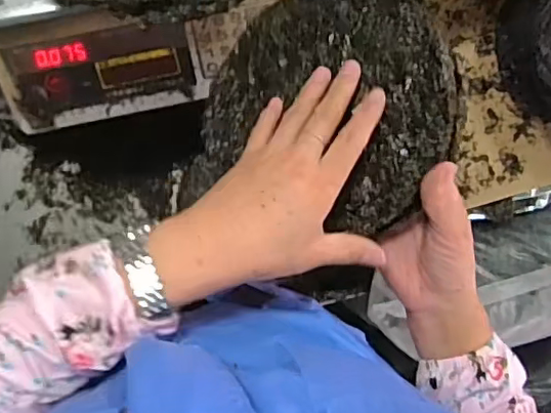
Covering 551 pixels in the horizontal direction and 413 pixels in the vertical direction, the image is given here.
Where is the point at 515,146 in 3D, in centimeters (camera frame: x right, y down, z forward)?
(29.2, -7.5, 71.8)

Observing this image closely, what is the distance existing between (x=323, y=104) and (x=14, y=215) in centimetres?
58.4

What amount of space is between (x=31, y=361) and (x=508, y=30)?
612mm

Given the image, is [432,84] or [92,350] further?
[432,84]

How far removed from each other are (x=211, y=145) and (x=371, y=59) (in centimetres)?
14.6

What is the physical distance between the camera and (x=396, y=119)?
42.3cm

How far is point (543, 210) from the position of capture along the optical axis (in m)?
0.755

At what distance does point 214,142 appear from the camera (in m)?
0.487

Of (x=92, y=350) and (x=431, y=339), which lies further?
(x=431, y=339)

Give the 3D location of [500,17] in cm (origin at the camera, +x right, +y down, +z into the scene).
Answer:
(27.4, -23.1, 71.0)

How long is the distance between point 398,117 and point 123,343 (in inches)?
9.28

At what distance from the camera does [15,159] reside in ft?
2.735

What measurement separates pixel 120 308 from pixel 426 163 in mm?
220

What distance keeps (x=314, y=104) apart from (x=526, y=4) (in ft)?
1.276

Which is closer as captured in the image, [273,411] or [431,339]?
[273,411]

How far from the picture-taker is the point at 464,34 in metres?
0.716

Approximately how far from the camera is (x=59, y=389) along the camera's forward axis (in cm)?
35.9

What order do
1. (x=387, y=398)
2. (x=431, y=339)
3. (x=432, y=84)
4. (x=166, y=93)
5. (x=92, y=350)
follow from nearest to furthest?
(x=387, y=398), (x=92, y=350), (x=432, y=84), (x=431, y=339), (x=166, y=93)

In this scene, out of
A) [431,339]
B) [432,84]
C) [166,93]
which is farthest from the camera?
[166,93]

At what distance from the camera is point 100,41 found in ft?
1.992

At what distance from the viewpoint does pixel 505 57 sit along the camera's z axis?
695 mm

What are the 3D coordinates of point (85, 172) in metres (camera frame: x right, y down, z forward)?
(-0.265, -0.050, 0.841)

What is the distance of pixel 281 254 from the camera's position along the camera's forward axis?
379 millimetres
